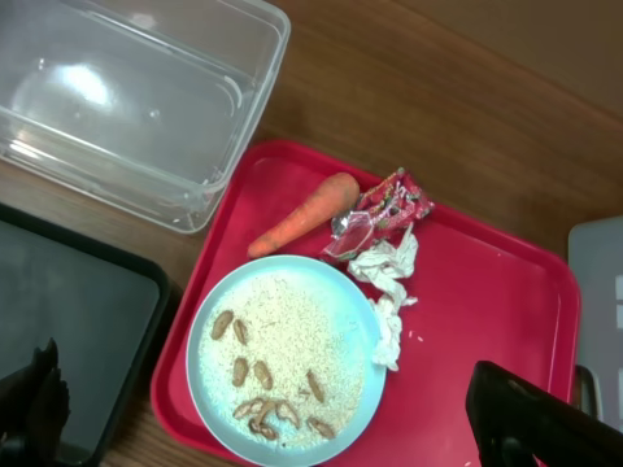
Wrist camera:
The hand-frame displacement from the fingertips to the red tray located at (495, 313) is 24.7 cm to the right, 20.4 cm down and 29.9 cm forward.
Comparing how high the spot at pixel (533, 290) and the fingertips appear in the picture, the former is higher.
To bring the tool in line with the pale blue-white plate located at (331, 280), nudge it right.
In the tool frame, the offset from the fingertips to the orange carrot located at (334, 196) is 6.5 cm to the right, 7.6 cm down and 31.6 cm forward.
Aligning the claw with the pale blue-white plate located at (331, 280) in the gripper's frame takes 6.2 cm to the right and 14.5 cm down.
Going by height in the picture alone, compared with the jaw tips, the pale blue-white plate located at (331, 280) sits higher.
